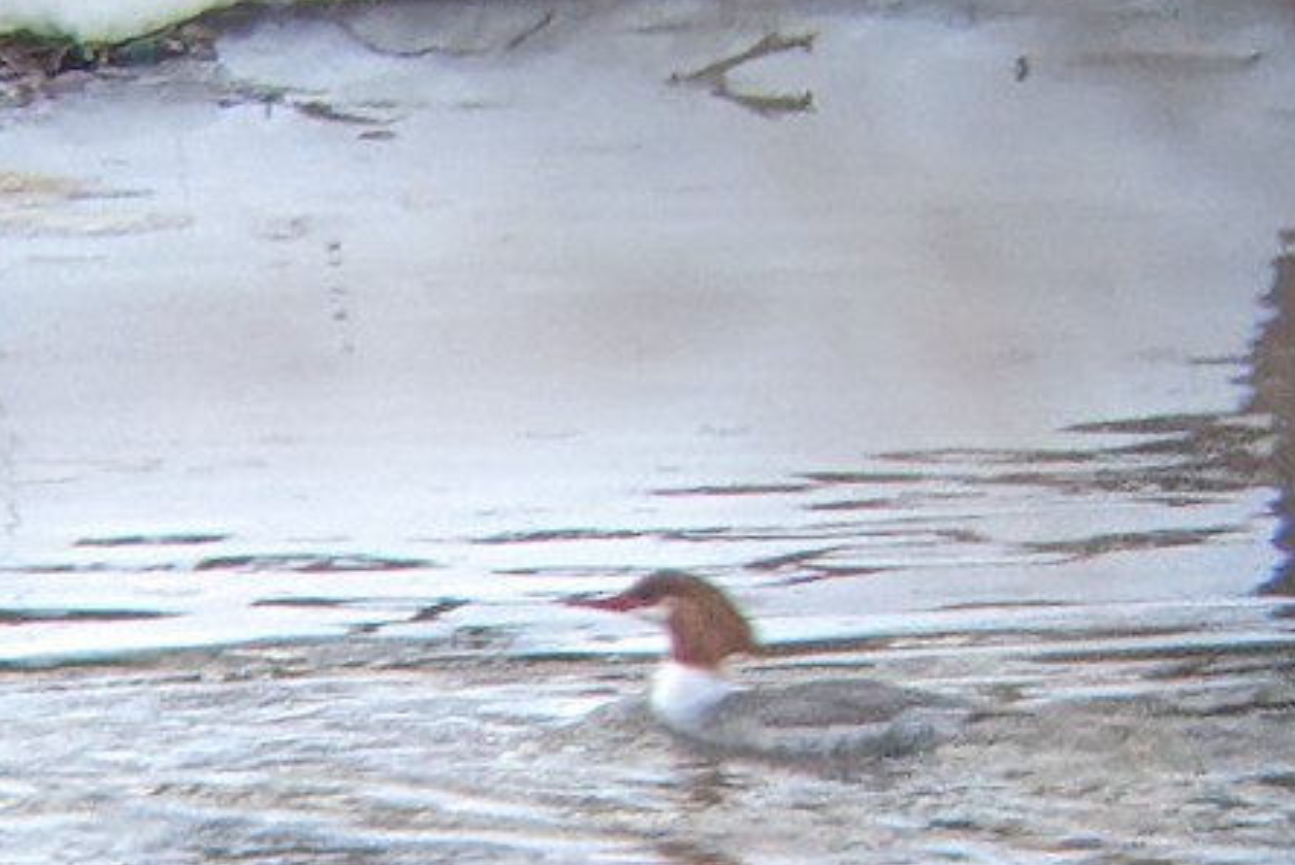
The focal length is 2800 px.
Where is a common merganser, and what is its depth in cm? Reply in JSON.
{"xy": [769, 703], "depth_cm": 377.2}
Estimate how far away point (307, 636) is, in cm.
379.6
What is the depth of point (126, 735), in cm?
377.1
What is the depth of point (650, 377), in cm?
380.1
